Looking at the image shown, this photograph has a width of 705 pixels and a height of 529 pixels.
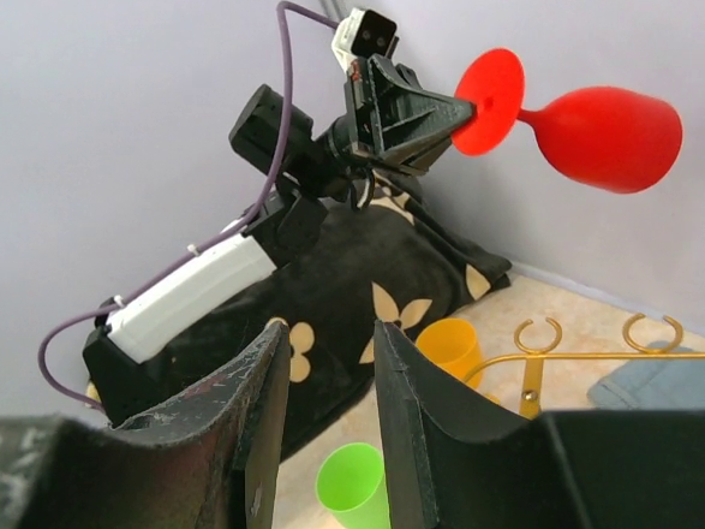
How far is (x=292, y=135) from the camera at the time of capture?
1.439 ft

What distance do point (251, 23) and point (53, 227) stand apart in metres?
0.48

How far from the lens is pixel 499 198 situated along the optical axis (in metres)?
0.87

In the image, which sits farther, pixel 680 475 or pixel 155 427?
pixel 155 427

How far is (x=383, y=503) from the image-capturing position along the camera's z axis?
1.673 feet

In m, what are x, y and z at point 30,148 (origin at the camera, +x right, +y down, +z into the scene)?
(-0.493, -0.178, 0.706)

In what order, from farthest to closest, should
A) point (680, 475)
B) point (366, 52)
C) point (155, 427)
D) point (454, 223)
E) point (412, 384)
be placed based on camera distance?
1. point (454, 223)
2. point (366, 52)
3. point (412, 384)
4. point (155, 427)
5. point (680, 475)

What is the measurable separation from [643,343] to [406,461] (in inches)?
29.51

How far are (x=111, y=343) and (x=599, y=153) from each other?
18.55 inches

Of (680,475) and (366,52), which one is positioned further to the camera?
(366,52)

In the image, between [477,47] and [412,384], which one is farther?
[477,47]

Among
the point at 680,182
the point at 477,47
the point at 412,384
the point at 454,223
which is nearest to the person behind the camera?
the point at 412,384

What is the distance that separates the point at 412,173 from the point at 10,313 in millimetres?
708

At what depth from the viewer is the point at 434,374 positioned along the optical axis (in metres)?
0.10

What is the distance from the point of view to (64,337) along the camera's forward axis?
785mm

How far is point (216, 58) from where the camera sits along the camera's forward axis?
0.81 metres

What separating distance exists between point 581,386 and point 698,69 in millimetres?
428

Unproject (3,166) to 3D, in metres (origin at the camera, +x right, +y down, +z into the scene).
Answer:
(-0.527, -0.148, 0.694)

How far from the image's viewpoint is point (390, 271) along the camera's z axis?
0.83 metres

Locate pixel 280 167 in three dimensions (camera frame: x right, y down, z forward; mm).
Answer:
(-70, -94, 458)

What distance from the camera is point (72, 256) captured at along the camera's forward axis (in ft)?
2.53

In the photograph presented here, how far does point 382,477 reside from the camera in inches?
20.86

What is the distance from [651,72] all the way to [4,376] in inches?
40.40
